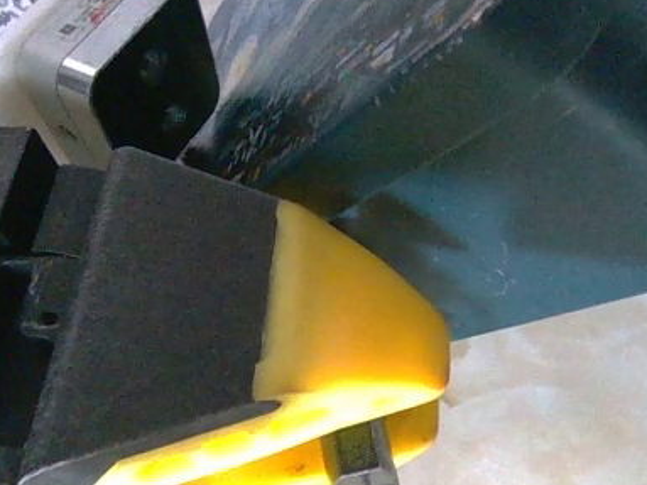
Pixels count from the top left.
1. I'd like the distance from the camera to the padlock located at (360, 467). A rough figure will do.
That's 0.12 meters.
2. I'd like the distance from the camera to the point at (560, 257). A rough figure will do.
That's 0.12 meters.
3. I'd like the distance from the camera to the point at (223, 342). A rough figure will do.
That's 0.10 meters.
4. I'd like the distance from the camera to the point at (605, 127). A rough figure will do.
That's 0.09 meters.
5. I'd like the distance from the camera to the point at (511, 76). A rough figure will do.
That's 0.09 meters.
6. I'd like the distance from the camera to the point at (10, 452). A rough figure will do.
That's 0.10 meters.
